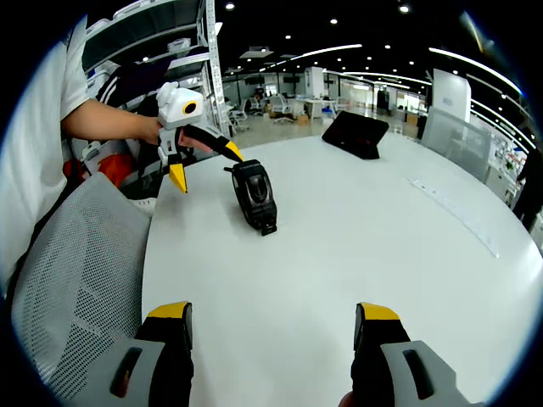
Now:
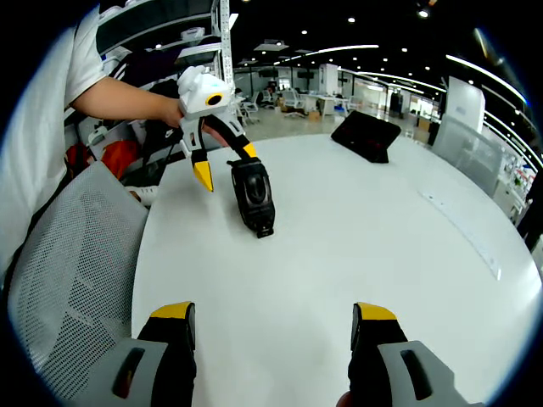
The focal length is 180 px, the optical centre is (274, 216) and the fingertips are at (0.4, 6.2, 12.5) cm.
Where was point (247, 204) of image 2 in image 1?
[250, 204]
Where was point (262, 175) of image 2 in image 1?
[263, 175]
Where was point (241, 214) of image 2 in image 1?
[244, 214]
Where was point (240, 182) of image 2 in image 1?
[242, 183]
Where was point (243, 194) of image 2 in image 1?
[246, 194]
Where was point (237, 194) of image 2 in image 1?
[239, 196]
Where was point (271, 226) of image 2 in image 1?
[274, 223]
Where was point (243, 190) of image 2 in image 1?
[245, 190]
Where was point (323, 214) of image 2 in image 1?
[322, 210]
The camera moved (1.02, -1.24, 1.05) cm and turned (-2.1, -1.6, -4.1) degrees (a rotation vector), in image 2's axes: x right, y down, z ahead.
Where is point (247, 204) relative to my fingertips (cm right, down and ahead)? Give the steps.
In image 1: (250, 204)
Lens distortion: small
With the camera's turn undone = (250, 204) rotated by (2.1, 1.6, 4.1) degrees = (256, 196)
Disparity in x = 256 - 247 = 9 px, too small to triangulate
Depth by eye ≈ 22.7 cm
Right of the camera = (x - centre x) * depth / focal length = (247 - 274) * 22.7 / 180 = -3.4 cm
Down from the camera = (y - centre y) * depth / focal length = (204 - 216) * 22.7 / 180 = -1.5 cm
From the fingertips = (right, down, depth) - fingertips = (-3.4, -1.5, 22.7) - (0.4, 6.2, 12.5) = (-3.8, -7.7, 10.2) cm
Would closing now pinch that exact spot? no
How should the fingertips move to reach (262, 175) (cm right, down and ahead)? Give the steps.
In image 1: (263, 175)
Lens distortion: small
With the camera's turn undone = (263, 175) rotated by (2.1, 1.6, 4.1) degrees = (271, 168)
Disparity in x = 271 - 262 = 9 px, too small to triangulate
Depth by eye ≈ 22.4 cm
Right of the camera = (x - centre x) * depth / focal length = (262 - 274) * 22.4 / 180 = -1.5 cm
Down from the camera = (y - centre y) * depth / focal length = (175 - 216) * 22.4 / 180 = -5.1 cm
From the fingertips = (right, down, depth) - fingertips = (-1.5, -5.1, 22.4) - (0.4, 6.2, 12.5) = (-1.9, -11.3, 9.9) cm
Would closing now pinch that exact spot? no
